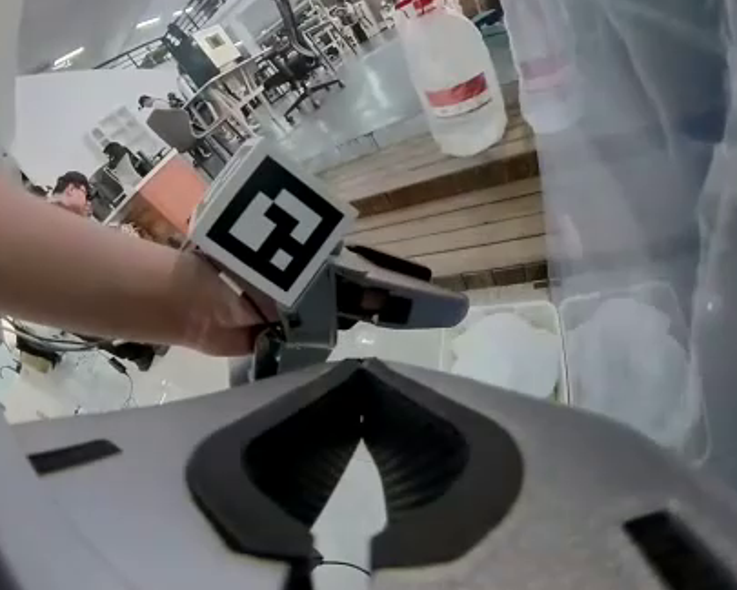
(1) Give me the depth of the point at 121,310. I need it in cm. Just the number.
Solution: 13.1
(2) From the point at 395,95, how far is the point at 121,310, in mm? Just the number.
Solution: 1622
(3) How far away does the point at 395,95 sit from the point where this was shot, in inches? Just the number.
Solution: 49.6
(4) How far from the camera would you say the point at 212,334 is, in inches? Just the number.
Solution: 6.6
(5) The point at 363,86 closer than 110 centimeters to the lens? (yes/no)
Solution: no
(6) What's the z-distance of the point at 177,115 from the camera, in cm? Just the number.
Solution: 147.4
